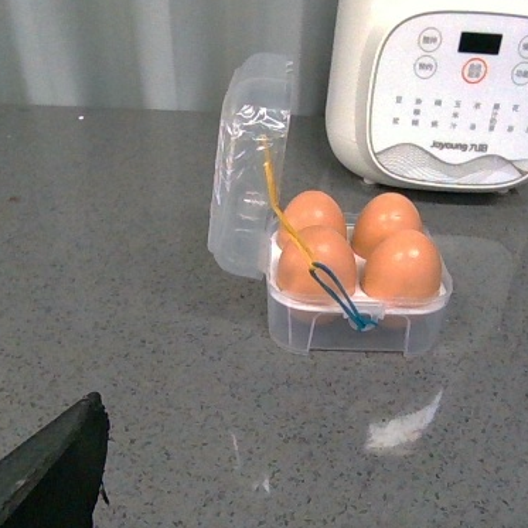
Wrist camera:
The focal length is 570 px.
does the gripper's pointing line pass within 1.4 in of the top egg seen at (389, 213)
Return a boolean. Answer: False
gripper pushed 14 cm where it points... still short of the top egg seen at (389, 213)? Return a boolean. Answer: True
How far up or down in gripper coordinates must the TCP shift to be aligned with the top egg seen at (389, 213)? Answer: Down: 2.1 in
